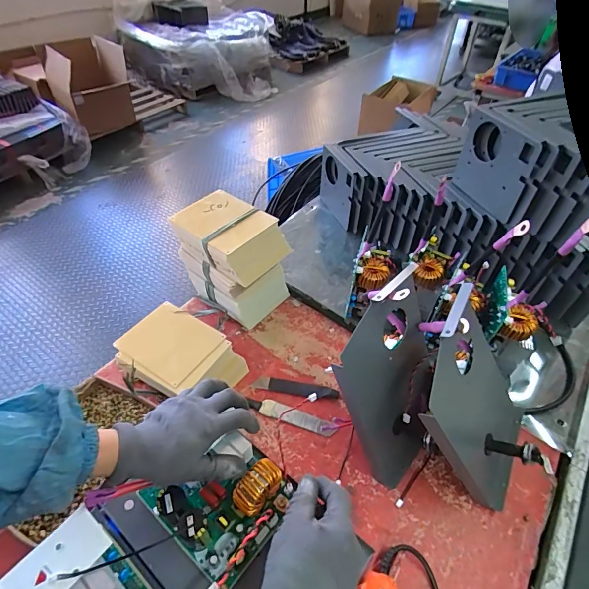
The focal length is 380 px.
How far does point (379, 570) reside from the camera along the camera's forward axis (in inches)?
17.99

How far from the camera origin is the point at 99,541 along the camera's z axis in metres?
0.352

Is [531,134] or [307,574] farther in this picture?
[531,134]

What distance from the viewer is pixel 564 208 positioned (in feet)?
2.051

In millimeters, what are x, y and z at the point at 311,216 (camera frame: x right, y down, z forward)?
(44, -206, 995)

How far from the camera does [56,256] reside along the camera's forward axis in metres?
2.205

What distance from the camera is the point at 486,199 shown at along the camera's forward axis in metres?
0.714

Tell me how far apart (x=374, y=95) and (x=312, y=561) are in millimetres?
2685

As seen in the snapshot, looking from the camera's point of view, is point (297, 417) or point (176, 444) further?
point (297, 417)

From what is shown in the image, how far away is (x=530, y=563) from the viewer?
1.568 feet

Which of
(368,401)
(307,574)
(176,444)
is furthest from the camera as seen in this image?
(368,401)

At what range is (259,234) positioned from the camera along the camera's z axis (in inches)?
25.52

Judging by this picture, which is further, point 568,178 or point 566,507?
point 568,178

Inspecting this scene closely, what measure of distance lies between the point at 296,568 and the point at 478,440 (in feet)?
1.118

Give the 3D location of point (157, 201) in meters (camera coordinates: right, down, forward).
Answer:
(-0.987, -0.669, 2.700)

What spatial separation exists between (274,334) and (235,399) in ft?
0.982

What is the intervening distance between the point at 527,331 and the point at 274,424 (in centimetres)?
41.8

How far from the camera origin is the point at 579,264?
666 millimetres

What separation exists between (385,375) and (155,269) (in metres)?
1.821

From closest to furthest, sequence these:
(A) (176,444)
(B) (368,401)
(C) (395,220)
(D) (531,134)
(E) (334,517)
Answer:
1. (E) (334,517)
2. (A) (176,444)
3. (B) (368,401)
4. (D) (531,134)
5. (C) (395,220)

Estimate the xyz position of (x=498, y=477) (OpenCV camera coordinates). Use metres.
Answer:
(0.283, 0.254, 0.521)

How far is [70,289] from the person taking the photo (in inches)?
77.45

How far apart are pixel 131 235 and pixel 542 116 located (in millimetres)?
2208
